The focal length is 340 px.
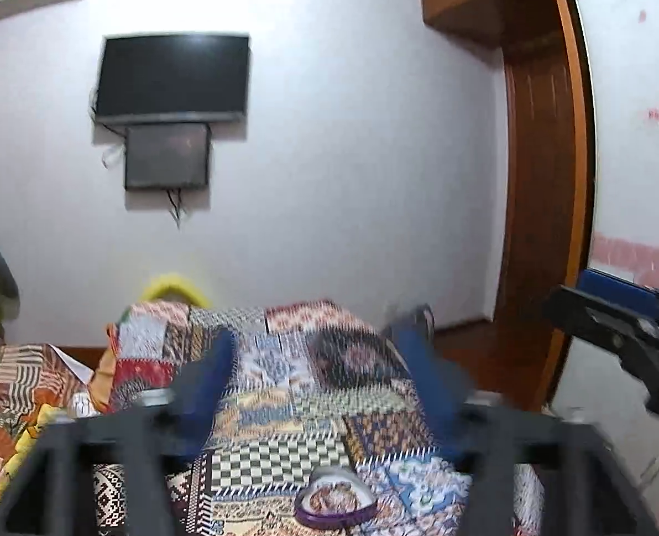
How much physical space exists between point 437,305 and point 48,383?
6.938 feet

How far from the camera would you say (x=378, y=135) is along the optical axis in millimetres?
1725

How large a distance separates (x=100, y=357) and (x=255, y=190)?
1031 millimetres

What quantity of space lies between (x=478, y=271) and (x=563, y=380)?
47.17 inches

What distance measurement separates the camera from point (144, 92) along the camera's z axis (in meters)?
1.201

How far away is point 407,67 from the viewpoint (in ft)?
5.546

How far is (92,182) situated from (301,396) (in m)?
1.354

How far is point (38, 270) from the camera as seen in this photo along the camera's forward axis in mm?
1232

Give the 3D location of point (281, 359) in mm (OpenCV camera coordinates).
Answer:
(-125, 243, 869)

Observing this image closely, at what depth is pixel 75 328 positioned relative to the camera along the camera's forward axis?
1.371m

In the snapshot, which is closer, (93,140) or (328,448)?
(328,448)

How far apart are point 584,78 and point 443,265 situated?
142.5cm

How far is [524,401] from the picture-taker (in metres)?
1.474

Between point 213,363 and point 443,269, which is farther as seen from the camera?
point 443,269

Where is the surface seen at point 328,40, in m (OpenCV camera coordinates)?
(0.003, -1.195, 1.501)

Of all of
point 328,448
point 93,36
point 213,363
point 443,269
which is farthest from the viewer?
point 443,269

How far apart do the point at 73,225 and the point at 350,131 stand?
58.44 inches

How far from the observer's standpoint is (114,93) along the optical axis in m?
1.147

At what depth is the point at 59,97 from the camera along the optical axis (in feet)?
3.575

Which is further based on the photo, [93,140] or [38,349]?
[93,140]

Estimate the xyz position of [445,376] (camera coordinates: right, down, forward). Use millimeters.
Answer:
(34, 32, 93)

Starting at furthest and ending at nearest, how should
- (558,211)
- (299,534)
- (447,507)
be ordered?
1. (558,211)
2. (447,507)
3. (299,534)

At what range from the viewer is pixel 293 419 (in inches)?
22.13
